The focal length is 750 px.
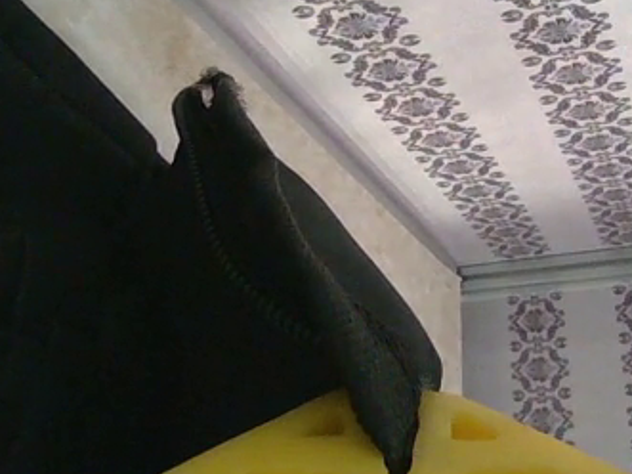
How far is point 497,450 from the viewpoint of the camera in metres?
0.076

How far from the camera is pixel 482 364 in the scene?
949mm

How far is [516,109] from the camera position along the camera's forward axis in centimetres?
61.8

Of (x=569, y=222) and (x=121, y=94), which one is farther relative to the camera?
(x=569, y=222)

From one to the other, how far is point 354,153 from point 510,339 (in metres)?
0.397

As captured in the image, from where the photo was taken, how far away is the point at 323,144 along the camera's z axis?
2.037 feet

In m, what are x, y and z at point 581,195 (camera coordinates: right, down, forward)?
(0.278, -0.042, 0.766)

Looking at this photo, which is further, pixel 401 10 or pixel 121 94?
pixel 401 10

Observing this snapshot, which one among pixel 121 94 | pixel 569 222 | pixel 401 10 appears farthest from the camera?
pixel 569 222

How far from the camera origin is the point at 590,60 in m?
0.543

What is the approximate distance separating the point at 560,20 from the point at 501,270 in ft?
1.614

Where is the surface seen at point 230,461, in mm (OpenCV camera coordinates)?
(-8, 22, 76)

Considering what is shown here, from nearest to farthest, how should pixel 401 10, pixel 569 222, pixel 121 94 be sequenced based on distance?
1. pixel 121 94
2. pixel 401 10
3. pixel 569 222

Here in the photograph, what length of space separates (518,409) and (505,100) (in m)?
0.451

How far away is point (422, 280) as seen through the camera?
787mm

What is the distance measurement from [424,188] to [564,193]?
5.78 inches

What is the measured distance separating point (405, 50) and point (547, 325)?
503mm

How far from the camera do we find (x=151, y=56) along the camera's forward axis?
0.430 metres

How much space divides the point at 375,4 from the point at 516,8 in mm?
98

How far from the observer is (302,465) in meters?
0.075

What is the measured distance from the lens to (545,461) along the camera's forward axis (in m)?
0.073

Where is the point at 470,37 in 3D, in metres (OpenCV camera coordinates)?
(0.112, -0.144, 0.527)
